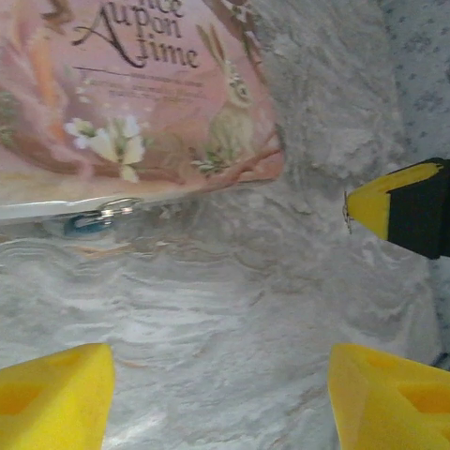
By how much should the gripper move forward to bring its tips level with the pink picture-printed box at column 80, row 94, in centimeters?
About 9.6cm.

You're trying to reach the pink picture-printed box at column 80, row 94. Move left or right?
Left.

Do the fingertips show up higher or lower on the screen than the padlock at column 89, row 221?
Lower.

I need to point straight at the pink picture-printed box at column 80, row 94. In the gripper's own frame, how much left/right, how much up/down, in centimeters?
6.0cm to the left and 5.5cm up.

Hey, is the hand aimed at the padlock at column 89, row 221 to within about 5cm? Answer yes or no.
No.

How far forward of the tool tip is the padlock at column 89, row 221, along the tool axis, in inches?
About 4.3in.

